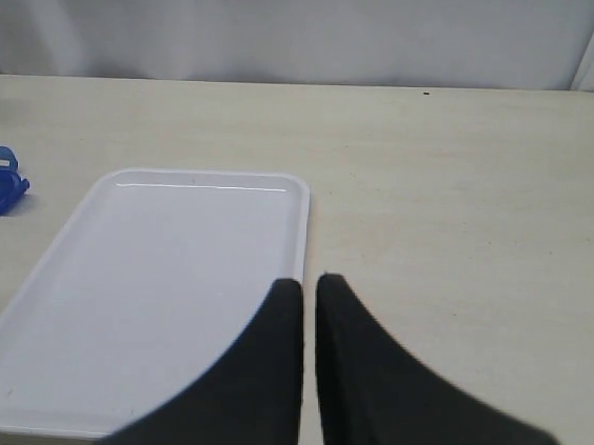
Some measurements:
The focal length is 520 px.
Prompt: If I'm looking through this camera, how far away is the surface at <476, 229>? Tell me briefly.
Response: Looks like 17.8 in.

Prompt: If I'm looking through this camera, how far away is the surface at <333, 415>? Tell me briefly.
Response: Looks like 3.5 in.

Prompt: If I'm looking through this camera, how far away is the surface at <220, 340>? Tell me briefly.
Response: Looks like 14.0 in.

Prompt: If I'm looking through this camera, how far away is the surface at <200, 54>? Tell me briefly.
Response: Looks like 27.4 in.

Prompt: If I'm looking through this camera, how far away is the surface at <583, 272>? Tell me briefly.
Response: Looks like 16.2 in.

